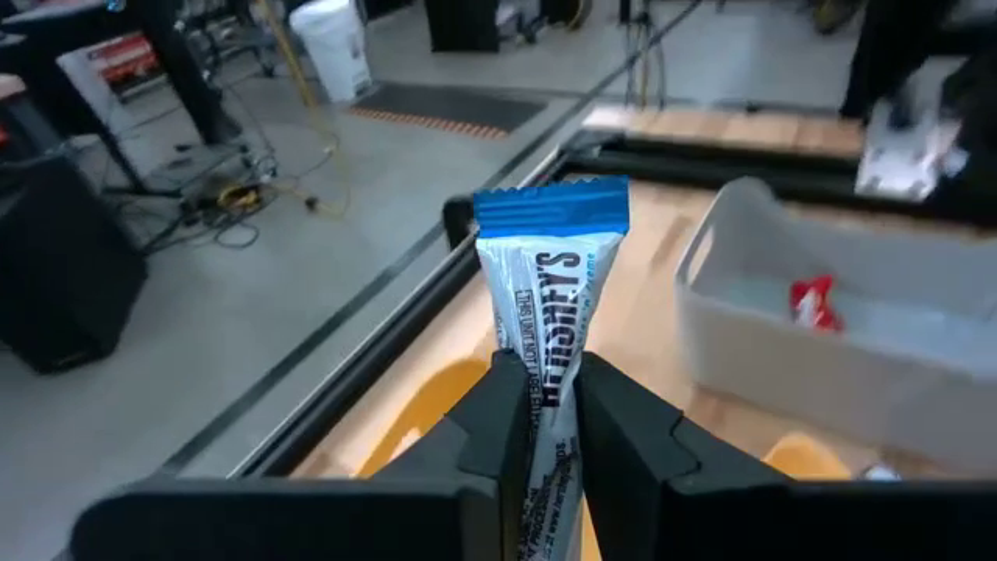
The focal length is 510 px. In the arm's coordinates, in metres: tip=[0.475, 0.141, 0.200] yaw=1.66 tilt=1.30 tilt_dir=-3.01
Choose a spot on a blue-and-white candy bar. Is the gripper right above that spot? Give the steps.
Blue-and-white candy bar: pixel (549, 296)
Going straight down, the gripper lands at: (549, 372)
Offset right in the image ≈ 0.002 m
Offset up in the image ≈ 0.001 m
Image right, in the arm's axes = (cos(yaw), sin(yaw)) = (cos(1.66), sin(1.66)) = (-0.089, 0.996)
Image up, in the arm's axes = (-sin(yaw), cos(yaw)) = (-0.996, -0.089)
Move = offset right · image right + offset up · image up = 0.002 · (-0.089, 0.996) + 0.001 · (-0.996, -0.089) = (-0.001, 0.002) m
Target = tip + move = (0.475, 0.141) + (-0.001, 0.002) = (0.474, 0.143) m
Distance to move = √((-0.001)² + 0.002²) = 0.002 m
Lined up (within 0.02 m)? 0.002 < 0.02, so yes
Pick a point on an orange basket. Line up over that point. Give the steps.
Orange basket: pixel (415, 409)
Going straight down, the gripper lands at: (549, 372)
Offset right in the image ≈ -0.076 m
Offset up in the image ≈ 0.101 m, after correcting for the viewing angle (in raw pixels, the point is below the landing spot)
Image right, in the arm's axes = (cos(yaw), sin(yaw)) = (cos(1.66), sin(1.66)) = (-0.089, 0.996)
Image up, in the arm's axes = (-sin(yaw), cos(yaw)) = (-0.996, -0.089)
Move = offset right · image right + offset up · image up = -0.076 · (-0.089, 0.996) + 0.101 · (-0.996, -0.089) = (-0.094, -0.085) m
Target = tip + move = (0.475, 0.141) + (-0.094, -0.085) = (0.381, 0.056) m
Distance to move = √((-0.094)² + (-0.085)²) = 0.127 m
Already lined up (within 0.02 m)? 0.127 ≥ 0.02, so no
